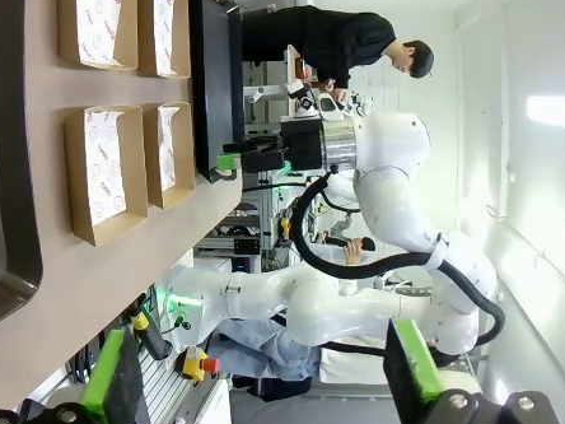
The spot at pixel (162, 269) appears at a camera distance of 27 inches.
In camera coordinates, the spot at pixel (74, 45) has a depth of 16 inches.
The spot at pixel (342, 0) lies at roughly 164 inches from the camera.
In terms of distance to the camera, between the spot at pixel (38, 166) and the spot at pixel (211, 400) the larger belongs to the spot at pixel (211, 400).
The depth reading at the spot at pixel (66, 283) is 17 inches.
